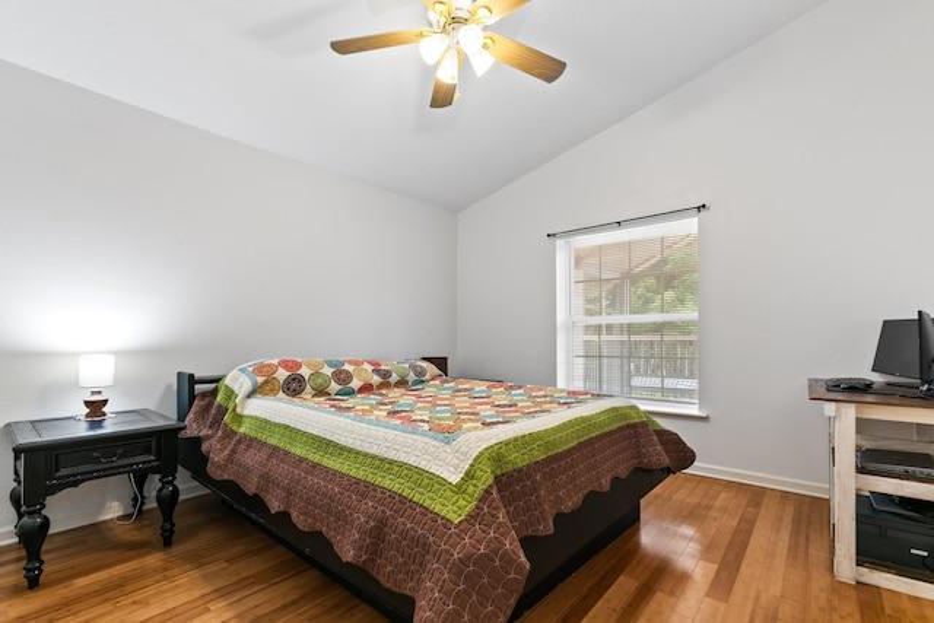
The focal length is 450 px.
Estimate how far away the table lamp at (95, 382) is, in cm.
230.7
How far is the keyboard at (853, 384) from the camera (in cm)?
215.4
